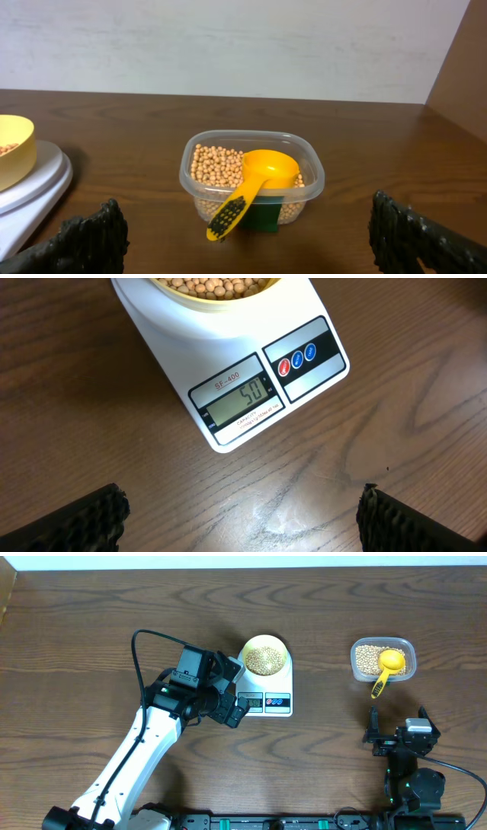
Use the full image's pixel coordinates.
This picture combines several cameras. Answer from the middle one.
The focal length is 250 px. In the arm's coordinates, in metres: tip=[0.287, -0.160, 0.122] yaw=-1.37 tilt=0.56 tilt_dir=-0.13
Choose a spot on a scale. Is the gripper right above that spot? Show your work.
Scale: at (175, 330)
Where the gripper would land: (216, 462)
Gap right in the picture ≈ -0.035 m
Gap up in the picture ≈ 0.104 m
Picture right, in the arm's axes = (cos(yaw), sin(yaw)) = (cos(-1.37), sin(-1.37)) = (0.199, -0.980)
Picture up, in the arm's axes = (-sin(yaw), cos(yaw)) = (0.980, 0.199)
Move = gap right × picture right + gap up × picture up = -0.035 × (0.199, -0.980) + 0.104 × (0.980, 0.199) = (0.095, 0.055) m
Target = tip + move = (0.287, -0.160) + (0.095, 0.055) = (0.382, -0.105) m
Distance to move = √(0.095² + 0.055²) = 0.110 m
Lined up (within 0.02 m)? 0.110 ≥ 0.02, so no
